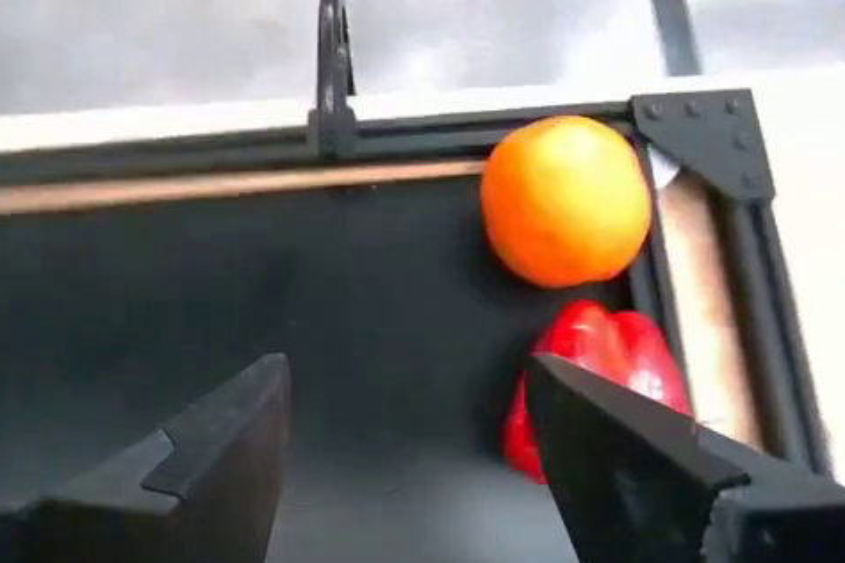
What is the remaining forward travel for the fingers to reach the orange at column 566, row 198? No need to be exact.
6 inches
Does the extended centerline of the gripper come within 1 inch of the orange at column 566, row 198?
no
